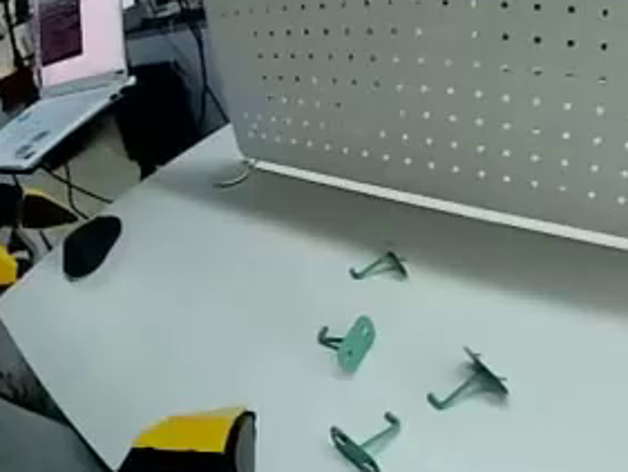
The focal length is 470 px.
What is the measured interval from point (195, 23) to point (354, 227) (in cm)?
232.8

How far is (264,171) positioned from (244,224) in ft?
0.38

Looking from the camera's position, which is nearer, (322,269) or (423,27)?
(423,27)

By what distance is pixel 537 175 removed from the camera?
36.5cm

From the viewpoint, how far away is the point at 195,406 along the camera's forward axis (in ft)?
1.11

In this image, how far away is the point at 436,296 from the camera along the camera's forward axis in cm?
36.8

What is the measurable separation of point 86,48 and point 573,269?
2.806 feet

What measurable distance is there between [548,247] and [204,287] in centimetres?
32.1

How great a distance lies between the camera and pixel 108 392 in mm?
366

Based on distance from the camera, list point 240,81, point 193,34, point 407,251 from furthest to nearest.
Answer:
point 193,34
point 240,81
point 407,251

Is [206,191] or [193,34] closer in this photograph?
[206,191]

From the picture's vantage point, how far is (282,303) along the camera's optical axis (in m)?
0.41

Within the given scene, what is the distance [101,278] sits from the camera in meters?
0.50

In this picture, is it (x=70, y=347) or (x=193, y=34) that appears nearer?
(x=70, y=347)

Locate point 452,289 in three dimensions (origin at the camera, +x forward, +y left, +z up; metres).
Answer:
(0.368, -0.110, -0.044)

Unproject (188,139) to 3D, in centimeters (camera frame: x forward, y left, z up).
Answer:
(271.5, 76.6, 54.3)

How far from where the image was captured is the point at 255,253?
18.58 inches

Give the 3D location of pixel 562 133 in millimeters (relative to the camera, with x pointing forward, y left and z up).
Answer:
(328, -193, 81)

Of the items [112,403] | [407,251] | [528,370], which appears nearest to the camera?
[528,370]

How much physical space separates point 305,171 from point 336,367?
0.980 feet

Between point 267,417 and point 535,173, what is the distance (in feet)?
0.95

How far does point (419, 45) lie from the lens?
36.8 cm

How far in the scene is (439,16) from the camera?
34.0cm
